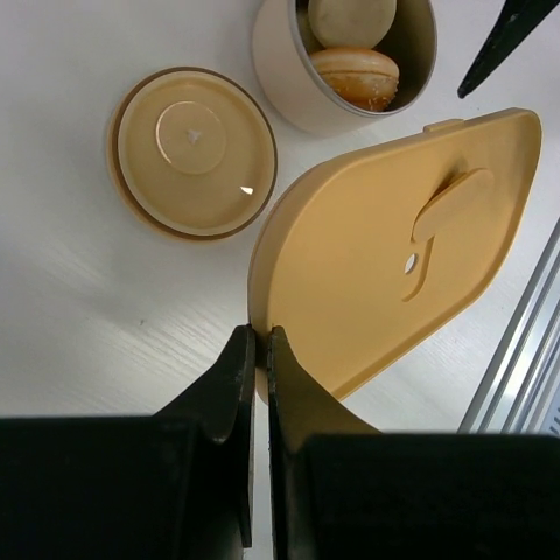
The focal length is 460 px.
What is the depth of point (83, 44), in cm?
27.5
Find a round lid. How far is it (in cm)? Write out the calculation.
Pixel: (190, 153)
Opposite edges: (192, 68), (192, 238)
Span in the image = 238 - 68 = 170 px
Real span ~ 10.9 cm
Distance from the camera = focal length * real span / span in the image = 460 * 10.9 / 170 = 29.5 cm
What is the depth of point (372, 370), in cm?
20.5
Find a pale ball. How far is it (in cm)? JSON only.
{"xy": [352, 18], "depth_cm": 30.9}
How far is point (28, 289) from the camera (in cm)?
26.7
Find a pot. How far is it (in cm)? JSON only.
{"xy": [280, 82], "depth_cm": 30.2}
